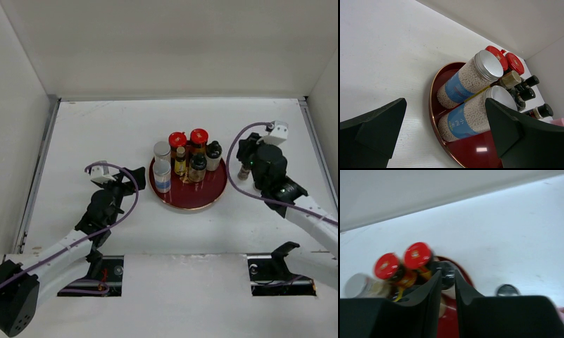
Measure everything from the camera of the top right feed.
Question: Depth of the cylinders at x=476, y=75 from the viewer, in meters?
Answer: Estimated at 0.230 m.

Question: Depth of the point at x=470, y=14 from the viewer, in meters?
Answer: Estimated at 0.586 m.

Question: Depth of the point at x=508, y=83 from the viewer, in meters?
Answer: Estimated at 0.261 m.

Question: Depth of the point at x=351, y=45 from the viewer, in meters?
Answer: Estimated at 0.269 m.

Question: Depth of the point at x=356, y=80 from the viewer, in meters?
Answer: Estimated at 0.244 m.

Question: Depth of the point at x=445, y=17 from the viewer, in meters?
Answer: Estimated at 0.542 m.

